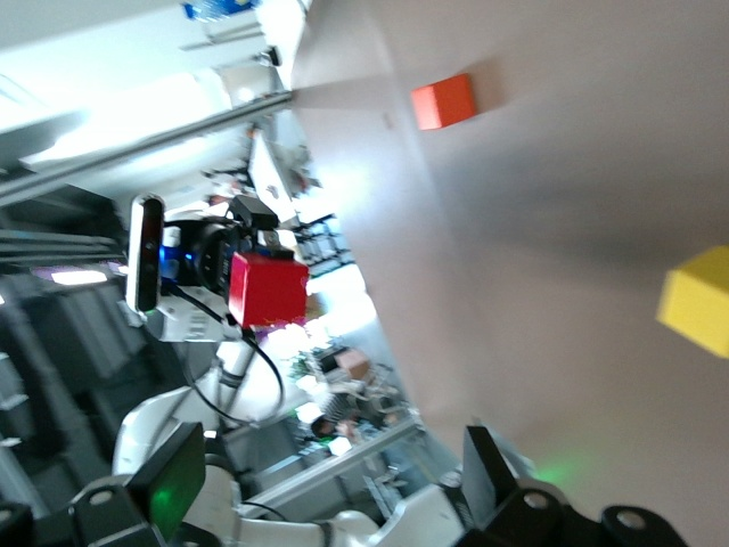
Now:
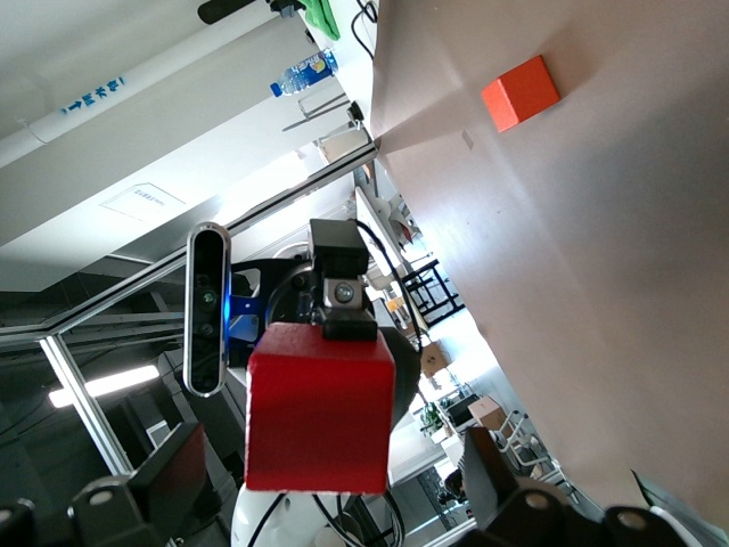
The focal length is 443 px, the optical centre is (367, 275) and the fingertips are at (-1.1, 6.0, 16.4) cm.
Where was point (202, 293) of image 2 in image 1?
[145, 242]
